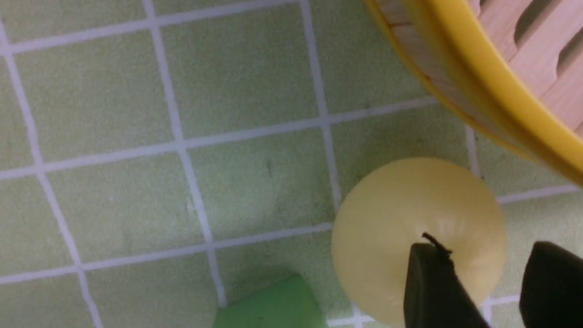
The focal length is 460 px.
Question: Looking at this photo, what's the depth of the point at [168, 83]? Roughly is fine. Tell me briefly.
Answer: I'd say 15 centimeters.

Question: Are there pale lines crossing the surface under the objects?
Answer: Yes, there are.

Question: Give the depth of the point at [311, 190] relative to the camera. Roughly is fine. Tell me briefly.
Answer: The camera is 16 centimeters from the point at [311, 190].

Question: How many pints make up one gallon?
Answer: Eight pints

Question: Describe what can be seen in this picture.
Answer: A round, flat beige item lies on a muted green surface with a grid of pale lines, close to the dark tips of a gripper. A yellow-rimmed container with a slotted pinkish inside fills the top right corner. Part of a brighter green object shows at the bottom edge.

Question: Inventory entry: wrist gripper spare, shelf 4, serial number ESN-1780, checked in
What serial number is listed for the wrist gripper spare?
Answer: The serial number listed is ESN-1780.

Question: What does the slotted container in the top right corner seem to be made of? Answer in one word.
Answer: Plastic

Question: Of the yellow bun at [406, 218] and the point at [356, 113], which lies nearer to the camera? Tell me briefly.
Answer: The yellow bun at [406, 218] sits closer.

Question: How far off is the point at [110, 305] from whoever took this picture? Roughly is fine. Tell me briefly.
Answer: Approximately 17 centimeters.

